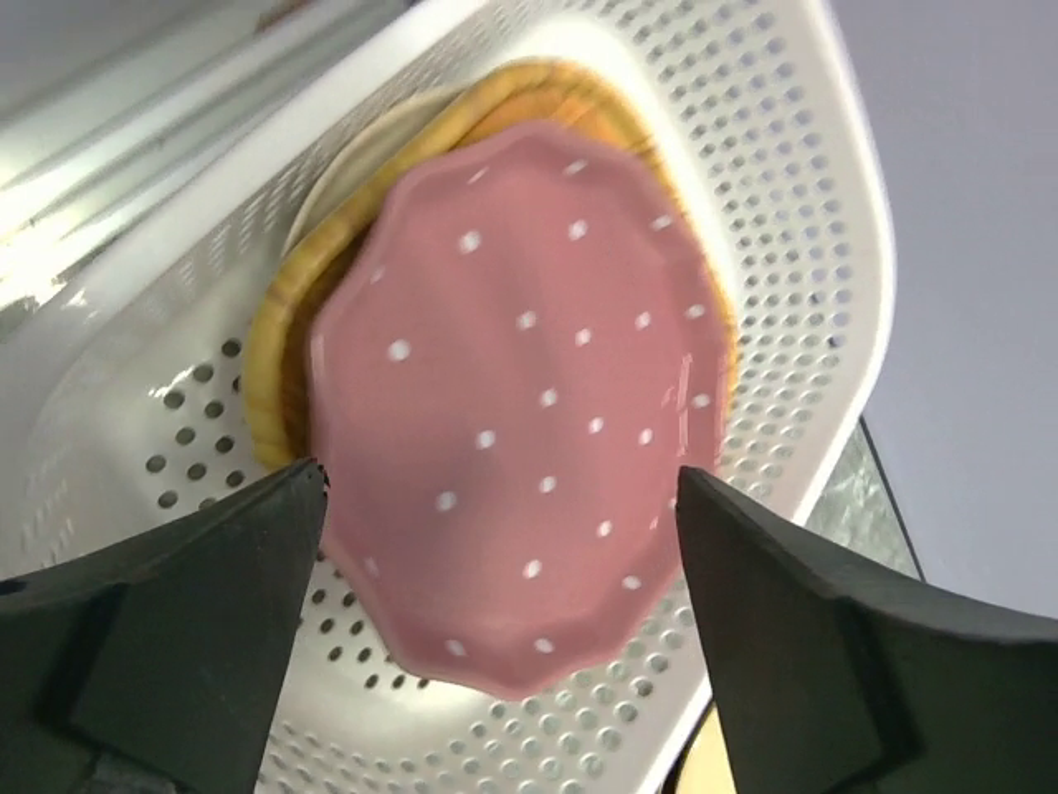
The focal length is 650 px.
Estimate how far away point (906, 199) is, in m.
0.361
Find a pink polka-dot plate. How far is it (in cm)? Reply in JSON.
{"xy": [521, 414], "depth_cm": 23.2}
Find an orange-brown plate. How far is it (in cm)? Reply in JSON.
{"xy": [276, 339], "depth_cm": 18.3}
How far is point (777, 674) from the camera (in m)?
0.090
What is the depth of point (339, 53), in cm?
24.3
